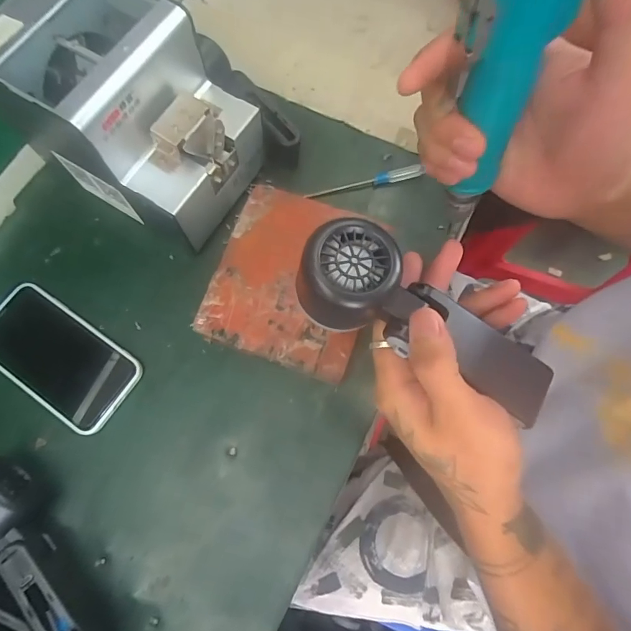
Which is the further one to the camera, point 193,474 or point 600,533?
point 193,474

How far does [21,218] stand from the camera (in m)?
0.405

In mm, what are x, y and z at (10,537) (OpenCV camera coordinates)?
(-219, 159, 304)

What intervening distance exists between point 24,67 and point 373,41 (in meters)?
0.357

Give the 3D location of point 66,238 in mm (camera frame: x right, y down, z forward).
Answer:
(-244, -76, 407)

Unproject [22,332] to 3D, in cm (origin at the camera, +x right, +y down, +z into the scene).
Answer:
(-28.4, 1.6, 40.4)

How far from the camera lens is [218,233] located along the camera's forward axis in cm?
41.0

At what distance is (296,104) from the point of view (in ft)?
1.483

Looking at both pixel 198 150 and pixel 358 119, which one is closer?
pixel 198 150

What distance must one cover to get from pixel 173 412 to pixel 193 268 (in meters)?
0.134

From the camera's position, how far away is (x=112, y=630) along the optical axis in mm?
321

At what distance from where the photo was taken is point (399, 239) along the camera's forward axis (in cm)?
42.1

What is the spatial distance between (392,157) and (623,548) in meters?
0.362

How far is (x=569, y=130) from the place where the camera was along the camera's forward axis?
9.19 inches

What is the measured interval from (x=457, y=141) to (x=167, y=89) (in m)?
0.236

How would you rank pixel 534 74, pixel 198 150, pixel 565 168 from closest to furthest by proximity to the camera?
pixel 534 74 < pixel 565 168 < pixel 198 150

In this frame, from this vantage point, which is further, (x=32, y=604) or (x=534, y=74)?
(x=32, y=604)

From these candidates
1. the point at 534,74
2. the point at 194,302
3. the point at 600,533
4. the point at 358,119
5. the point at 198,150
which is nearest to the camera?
the point at 534,74

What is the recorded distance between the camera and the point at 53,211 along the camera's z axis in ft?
1.344

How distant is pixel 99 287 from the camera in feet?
1.306

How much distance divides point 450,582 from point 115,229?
48.5 cm

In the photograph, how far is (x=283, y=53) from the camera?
18.57 inches

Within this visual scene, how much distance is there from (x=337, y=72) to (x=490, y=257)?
0.688 meters
